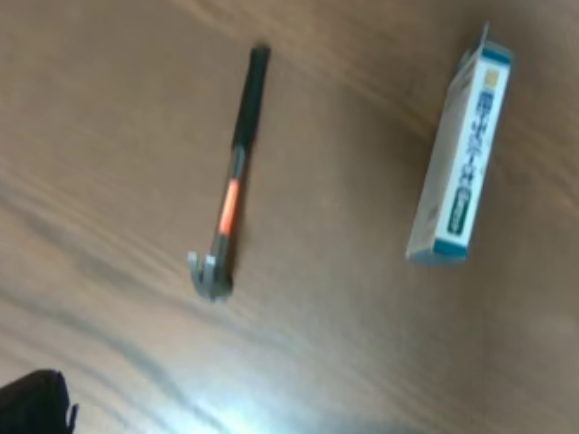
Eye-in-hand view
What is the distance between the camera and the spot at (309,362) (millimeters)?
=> The spot at (309,362) sits about 386 mm away.
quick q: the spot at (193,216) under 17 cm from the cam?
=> No
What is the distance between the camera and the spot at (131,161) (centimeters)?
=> The camera is 41.4 cm from the spot at (131,161).
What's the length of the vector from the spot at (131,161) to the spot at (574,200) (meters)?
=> Somewhere around 0.324 m.
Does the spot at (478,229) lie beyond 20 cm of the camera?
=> Yes
